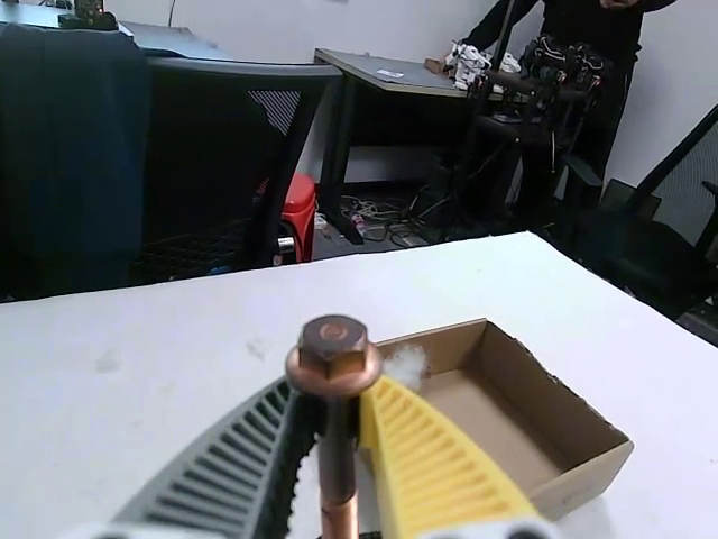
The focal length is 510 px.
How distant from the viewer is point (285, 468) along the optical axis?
9.0 cm

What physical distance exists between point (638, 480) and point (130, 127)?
0.518 metres

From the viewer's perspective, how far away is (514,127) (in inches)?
80.28

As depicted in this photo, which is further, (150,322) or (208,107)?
(208,107)

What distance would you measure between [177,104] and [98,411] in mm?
318

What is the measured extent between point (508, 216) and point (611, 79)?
0.835m

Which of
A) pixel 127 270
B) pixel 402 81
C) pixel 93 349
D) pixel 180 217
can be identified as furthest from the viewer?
pixel 402 81

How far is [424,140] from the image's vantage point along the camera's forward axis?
8.417 feet

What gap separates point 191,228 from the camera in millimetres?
720

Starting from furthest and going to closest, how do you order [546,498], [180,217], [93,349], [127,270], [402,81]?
[402,81] > [180,217] > [127,270] > [93,349] > [546,498]

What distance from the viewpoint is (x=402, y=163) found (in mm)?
2689

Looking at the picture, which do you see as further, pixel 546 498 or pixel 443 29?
pixel 443 29

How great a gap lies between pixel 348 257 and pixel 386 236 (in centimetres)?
177.5

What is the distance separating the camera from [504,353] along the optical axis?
434mm

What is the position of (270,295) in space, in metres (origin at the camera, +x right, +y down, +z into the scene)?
(-0.091, 0.026, 0.507)

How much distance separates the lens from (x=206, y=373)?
398 millimetres

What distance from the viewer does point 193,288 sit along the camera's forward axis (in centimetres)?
49.4

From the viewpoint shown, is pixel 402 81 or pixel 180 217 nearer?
pixel 180 217

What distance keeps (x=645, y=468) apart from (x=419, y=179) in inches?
99.08

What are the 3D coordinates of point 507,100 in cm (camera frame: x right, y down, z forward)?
(62.1, -71.7, 215.6)

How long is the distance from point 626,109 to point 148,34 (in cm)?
207.4

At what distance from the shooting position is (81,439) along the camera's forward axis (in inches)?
12.95

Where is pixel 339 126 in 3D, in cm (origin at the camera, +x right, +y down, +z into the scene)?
(-9.9, -63.9, 226.0)
